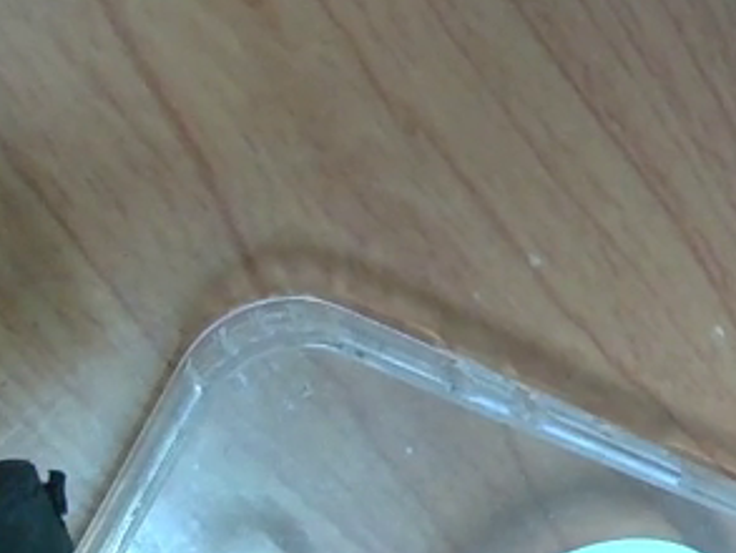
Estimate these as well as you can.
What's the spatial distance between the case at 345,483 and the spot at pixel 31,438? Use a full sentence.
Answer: Taking depth into account, the case at 345,483 and the spot at pixel 31,438 are 3.9 centimetres apart.
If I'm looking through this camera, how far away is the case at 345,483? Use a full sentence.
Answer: The case at 345,483 has a depth from the camera of 13.7 centimetres.
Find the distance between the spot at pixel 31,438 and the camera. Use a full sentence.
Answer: The depth of the spot at pixel 31,438 is 12.6 centimetres.
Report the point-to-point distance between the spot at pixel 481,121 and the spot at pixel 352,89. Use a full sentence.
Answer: The distance of the spot at pixel 481,121 from the spot at pixel 352,89 is about 1.7 centimetres.
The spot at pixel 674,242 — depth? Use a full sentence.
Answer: The range from the camera to the spot at pixel 674,242 is 13.8 centimetres.
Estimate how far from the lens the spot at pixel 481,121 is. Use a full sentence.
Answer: The range from the camera to the spot at pixel 481,121 is 12.6 centimetres.
